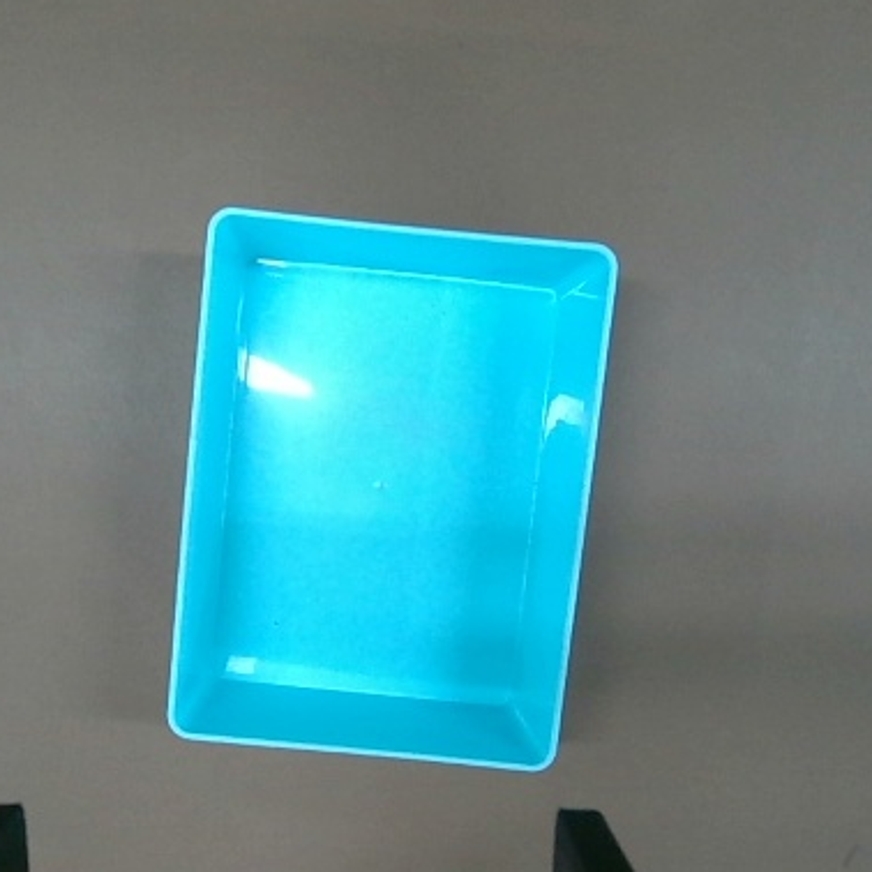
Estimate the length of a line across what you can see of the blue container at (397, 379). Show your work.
Physical span: about 32.7 cm
Edges: (364, 753), (414, 229)
Span in pixels = sqrt((414 - 364)^2 + (753 - 229)^2) = 526 px
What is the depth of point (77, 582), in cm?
64.3
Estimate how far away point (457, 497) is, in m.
0.638
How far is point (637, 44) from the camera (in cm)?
60.8
